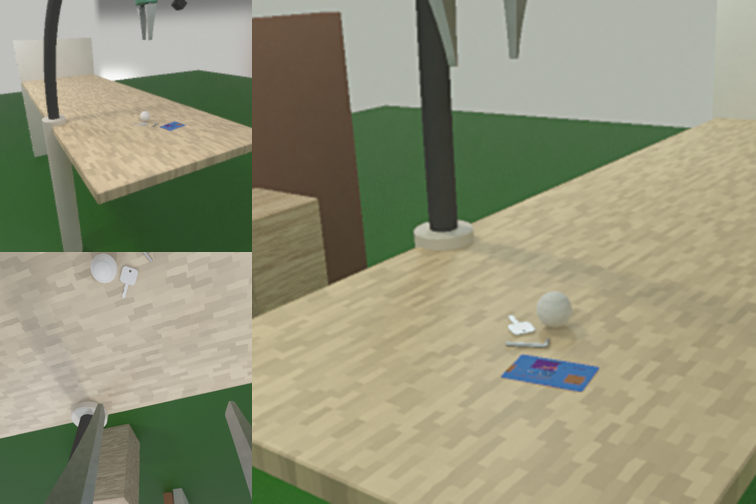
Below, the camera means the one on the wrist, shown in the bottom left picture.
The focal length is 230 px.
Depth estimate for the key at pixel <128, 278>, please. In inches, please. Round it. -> about 14 in
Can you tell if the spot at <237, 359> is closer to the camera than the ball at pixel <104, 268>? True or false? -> false
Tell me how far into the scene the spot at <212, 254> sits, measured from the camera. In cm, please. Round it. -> about 34 cm
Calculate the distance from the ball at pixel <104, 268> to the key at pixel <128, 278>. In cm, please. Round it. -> about 5 cm
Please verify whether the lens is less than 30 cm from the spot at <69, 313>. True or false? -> false
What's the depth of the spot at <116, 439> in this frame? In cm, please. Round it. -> about 156 cm
